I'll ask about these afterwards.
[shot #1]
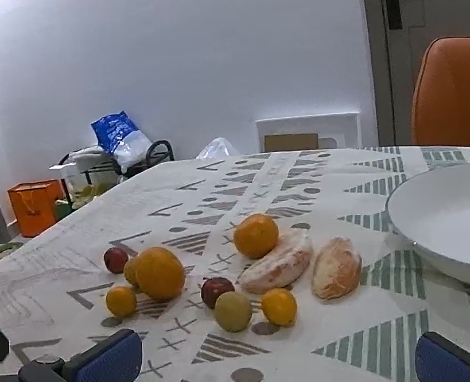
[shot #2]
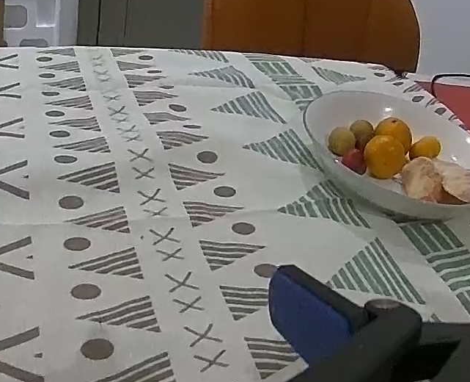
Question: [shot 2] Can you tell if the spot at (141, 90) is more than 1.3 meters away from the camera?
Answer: No

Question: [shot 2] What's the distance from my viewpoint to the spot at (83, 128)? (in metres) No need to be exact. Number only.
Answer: 0.5

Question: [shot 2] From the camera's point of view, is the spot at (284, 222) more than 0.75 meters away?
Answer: No

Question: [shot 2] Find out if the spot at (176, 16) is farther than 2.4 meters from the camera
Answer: No

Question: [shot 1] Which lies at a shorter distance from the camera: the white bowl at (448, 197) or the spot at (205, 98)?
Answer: white bowl at (448, 197)

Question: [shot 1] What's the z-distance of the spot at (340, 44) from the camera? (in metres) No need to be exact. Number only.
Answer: 1.7

